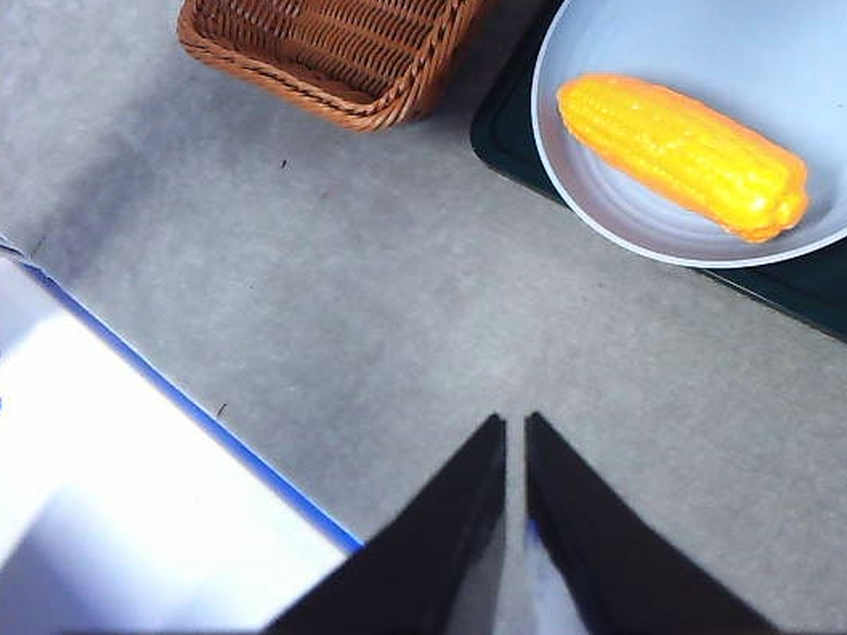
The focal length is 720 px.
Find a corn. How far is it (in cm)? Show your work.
Location: (682, 149)
Edge pixels: (565, 85), (802, 214)
Apparent span = √((802 − 565)² + (214 − 85)²) = 270 px
Real span ≈ 13.1 cm
Distance = focal length × real span ÷ apparent span = 720 × 13.1 ÷ 270 = 34.9 cm
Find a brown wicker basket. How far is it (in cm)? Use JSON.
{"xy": [344, 15], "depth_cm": 47.5}
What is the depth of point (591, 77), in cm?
35.9
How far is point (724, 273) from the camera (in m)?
0.341
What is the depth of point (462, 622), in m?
0.077
